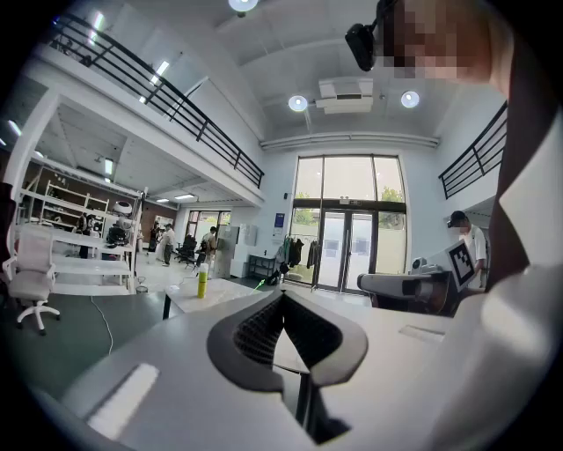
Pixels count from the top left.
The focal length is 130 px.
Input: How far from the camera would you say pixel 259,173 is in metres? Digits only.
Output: 4.5
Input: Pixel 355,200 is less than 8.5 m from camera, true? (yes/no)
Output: yes
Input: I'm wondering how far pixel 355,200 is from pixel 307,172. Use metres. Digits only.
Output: 1.9
